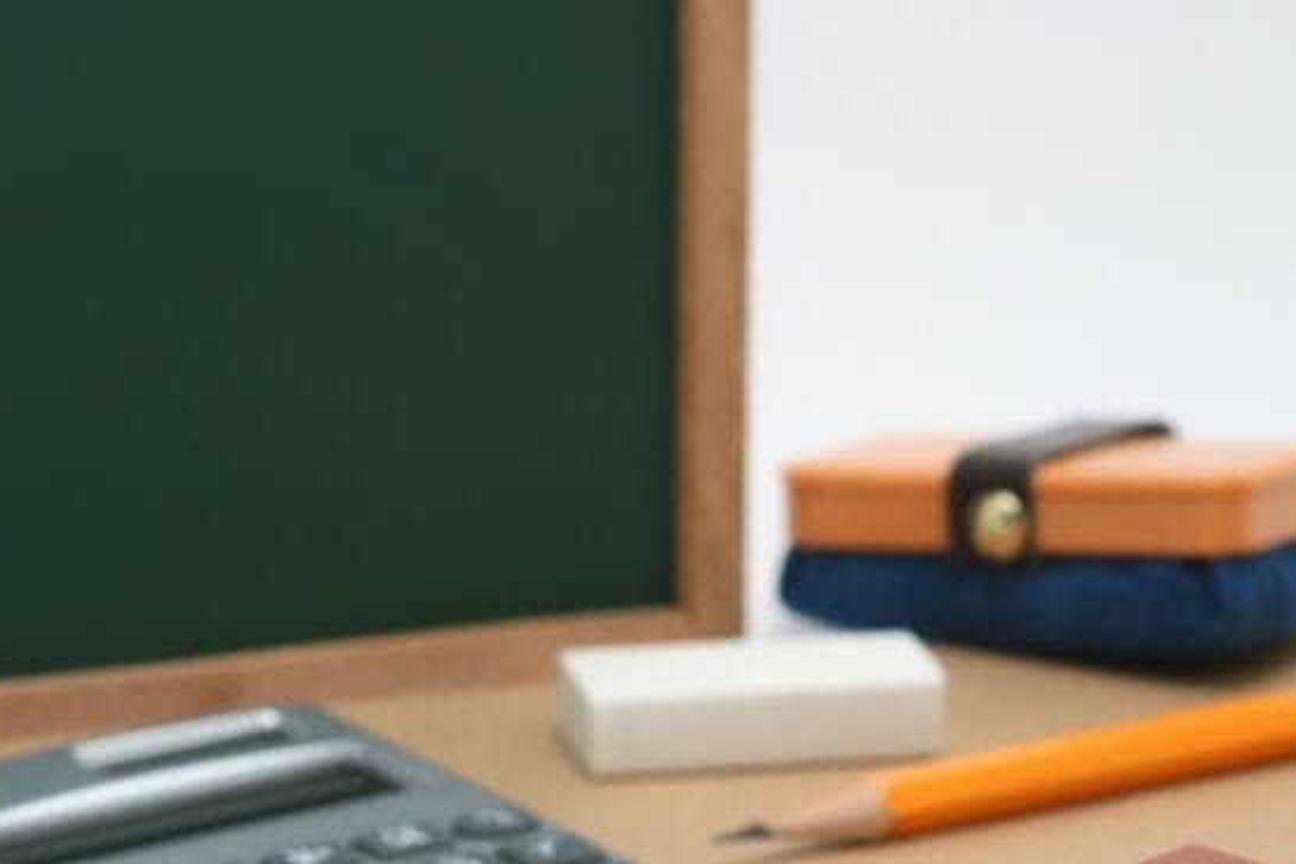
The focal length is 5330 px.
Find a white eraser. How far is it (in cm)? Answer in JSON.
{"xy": [747, 703], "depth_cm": 61.3}
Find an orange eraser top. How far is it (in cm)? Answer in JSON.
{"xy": [1074, 496], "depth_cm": 65.1}
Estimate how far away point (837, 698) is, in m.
0.61
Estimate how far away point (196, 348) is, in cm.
65.8
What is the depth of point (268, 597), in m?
0.67
